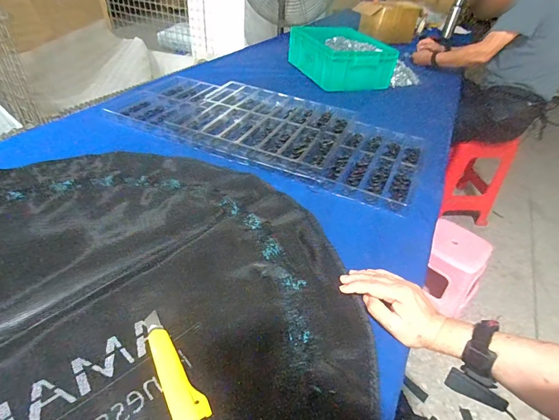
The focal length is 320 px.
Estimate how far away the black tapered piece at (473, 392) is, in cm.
43.2
